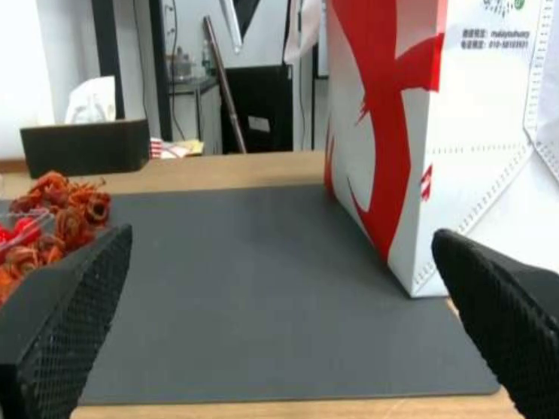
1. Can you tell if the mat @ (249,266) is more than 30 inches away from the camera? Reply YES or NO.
NO.
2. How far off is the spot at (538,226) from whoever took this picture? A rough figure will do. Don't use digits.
Thirteen inches.
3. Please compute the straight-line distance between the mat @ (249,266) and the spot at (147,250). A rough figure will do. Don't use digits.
Five inches.
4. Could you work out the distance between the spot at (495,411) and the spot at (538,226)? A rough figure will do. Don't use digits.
Six inches.
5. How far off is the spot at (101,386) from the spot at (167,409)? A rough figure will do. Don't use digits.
Two inches.
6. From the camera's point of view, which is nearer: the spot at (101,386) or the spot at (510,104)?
The spot at (101,386).
